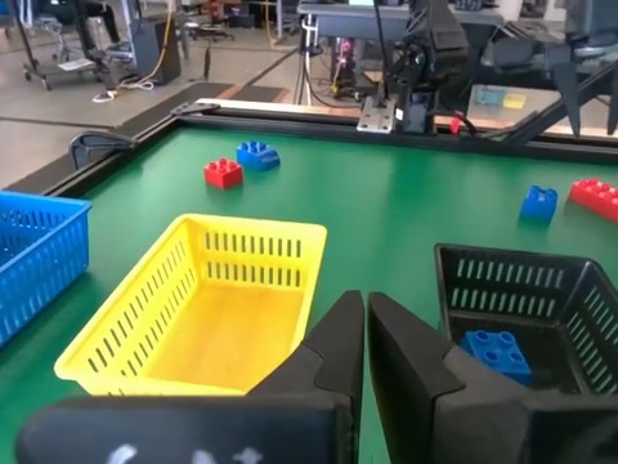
### Compute the depth of the surface at (429, 384) in camera coordinates. (in cm) Leave out the unit.
6.0

### Find the distance between the surface at (456, 367) and the camera. (in cm) Leave out the unit.
6.4

### i need the depth for the surface at (605, 337)
(in cm) Leave out the unit.
25.0

### What depth does the camera see the surface at (124, 147) at (cm)? Leave out the unit.
55.0

### What distance separates the surface at (80, 371) from the surface at (236, 70) (cm)? Leave out the unit.
422.8

